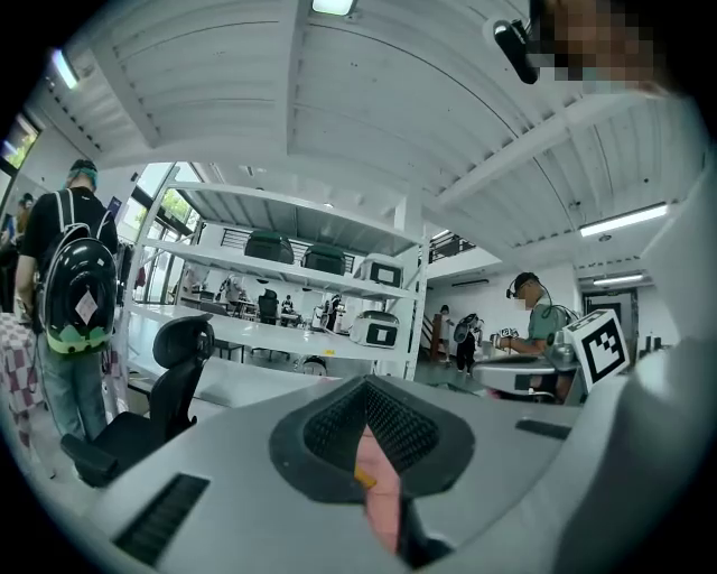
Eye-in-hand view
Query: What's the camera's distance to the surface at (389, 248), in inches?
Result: About 57.5 in.
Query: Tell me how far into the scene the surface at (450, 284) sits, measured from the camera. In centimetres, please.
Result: Close to 486.9 cm.
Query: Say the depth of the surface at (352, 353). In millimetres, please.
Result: It's roughly 946 mm from the lens.
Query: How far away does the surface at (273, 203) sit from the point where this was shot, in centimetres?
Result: It's 96.9 cm away.
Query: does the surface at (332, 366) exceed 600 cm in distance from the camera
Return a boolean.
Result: False
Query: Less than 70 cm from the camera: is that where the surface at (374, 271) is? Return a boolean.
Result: False
